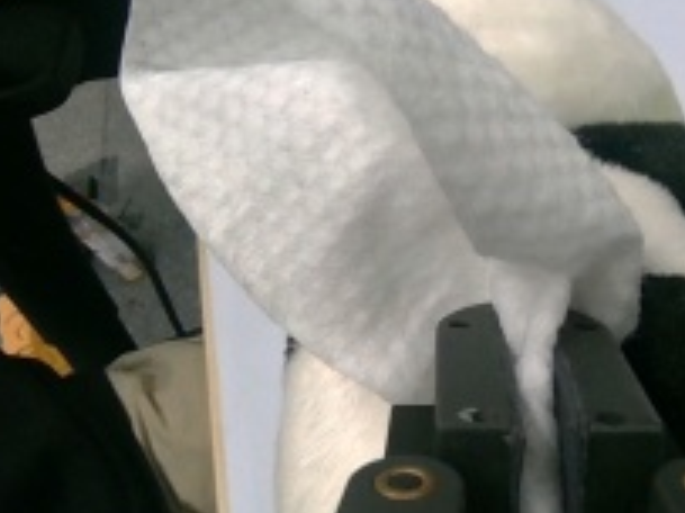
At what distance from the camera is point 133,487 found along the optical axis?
0.373m

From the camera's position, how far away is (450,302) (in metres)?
0.113

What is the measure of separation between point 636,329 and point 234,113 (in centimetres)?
7.1

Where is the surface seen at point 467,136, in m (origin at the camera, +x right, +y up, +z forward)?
(0.017, 0.016, 0.098)

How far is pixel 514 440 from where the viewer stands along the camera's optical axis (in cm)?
7.4

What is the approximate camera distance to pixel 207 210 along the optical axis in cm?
11.7

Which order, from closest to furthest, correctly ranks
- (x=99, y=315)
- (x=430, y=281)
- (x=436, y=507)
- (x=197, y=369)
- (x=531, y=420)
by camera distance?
(x=436, y=507) → (x=531, y=420) → (x=430, y=281) → (x=197, y=369) → (x=99, y=315)

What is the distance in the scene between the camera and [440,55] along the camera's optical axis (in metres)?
0.098

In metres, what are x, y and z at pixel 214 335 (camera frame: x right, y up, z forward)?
(-0.052, -0.034, 0.313)

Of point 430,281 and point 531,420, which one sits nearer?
point 531,420

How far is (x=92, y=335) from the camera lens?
1.988ft

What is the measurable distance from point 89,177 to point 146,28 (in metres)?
1.574

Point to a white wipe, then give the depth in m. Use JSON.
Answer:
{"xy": [379, 160], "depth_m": 0.099}

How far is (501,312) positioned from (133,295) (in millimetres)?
1289

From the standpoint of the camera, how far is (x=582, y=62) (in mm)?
162

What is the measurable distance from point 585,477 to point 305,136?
5.8 centimetres

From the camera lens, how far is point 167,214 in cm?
144.6

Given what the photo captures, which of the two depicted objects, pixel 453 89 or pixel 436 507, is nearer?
pixel 436 507
